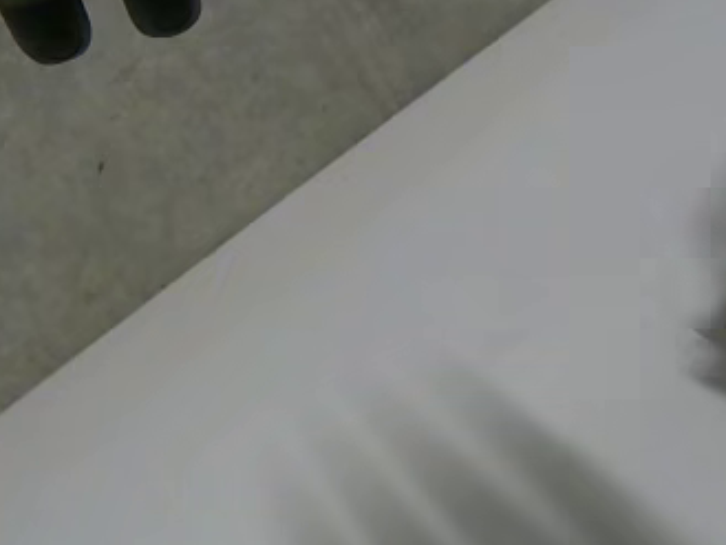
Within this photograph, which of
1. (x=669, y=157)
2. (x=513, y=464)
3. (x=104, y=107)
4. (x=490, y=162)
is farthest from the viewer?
(x=104, y=107)

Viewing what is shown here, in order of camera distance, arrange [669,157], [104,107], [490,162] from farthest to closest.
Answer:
[104,107] → [490,162] → [669,157]

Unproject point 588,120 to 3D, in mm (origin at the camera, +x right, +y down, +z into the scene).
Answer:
(125, -84, 476)

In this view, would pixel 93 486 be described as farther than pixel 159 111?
No

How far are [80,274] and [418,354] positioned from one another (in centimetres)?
36.5

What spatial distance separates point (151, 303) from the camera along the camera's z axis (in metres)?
0.67

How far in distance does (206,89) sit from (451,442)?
423mm

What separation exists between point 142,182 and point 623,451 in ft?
1.58

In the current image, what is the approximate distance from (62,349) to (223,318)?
0.18m

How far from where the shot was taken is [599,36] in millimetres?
580

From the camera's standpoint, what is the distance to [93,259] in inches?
25.92

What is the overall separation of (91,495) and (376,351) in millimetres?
175

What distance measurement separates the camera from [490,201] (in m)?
0.46

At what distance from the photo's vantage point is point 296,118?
0.68 metres

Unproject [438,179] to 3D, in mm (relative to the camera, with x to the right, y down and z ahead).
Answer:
(46, -56, 530)

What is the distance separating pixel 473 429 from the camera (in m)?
0.31

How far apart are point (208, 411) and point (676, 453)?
27.0cm

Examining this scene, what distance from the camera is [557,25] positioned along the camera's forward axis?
2.153ft

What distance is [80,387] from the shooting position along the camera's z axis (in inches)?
23.70

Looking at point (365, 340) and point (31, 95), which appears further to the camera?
point (31, 95)

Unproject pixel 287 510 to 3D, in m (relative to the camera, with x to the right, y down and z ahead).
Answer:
(-0.029, 0.094, 0.341)

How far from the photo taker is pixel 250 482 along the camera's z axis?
37.4 centimetres

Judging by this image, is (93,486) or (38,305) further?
(38,305)
